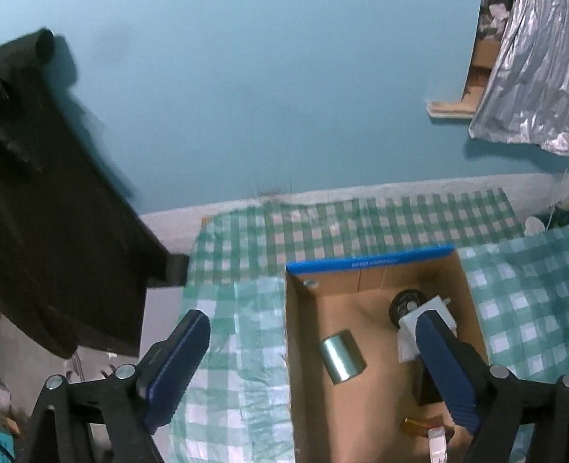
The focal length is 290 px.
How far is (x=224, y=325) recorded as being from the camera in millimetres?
430

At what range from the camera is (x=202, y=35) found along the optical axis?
497 millimetres

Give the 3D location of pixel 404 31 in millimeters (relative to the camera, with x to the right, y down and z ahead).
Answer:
(253, -449, 474)

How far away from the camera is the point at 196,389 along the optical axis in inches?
14.77

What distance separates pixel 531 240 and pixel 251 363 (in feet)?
1.85

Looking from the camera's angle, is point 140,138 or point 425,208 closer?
point 140,138

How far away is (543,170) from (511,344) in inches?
37.02

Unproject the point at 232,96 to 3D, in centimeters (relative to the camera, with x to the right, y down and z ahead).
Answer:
(-13.3, -33.1, 63.8)

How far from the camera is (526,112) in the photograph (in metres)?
0.55

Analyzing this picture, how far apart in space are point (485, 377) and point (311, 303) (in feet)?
1.22

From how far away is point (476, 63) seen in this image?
0.57 meters

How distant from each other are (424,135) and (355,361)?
0.67m

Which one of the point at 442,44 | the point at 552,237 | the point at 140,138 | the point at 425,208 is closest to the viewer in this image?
the point at 552,237

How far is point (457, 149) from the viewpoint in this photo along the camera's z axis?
748 mm

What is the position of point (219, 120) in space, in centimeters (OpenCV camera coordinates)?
(-17.6, -29.0, 69.6)

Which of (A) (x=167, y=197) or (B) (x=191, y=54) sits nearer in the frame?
(B) (x=191, y=54)

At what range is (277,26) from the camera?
49.0 cm

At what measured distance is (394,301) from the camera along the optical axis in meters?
0.38

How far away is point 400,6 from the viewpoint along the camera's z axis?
1.391 feet

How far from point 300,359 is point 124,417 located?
0.35m

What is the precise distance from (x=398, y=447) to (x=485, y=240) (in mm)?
772

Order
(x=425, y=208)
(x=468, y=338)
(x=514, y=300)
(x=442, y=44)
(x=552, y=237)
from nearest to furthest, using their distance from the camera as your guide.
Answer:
(x=468, y=338), (x=514, y=300), (x=552, y=237), (x=442, y=44), (x=425, y=208)
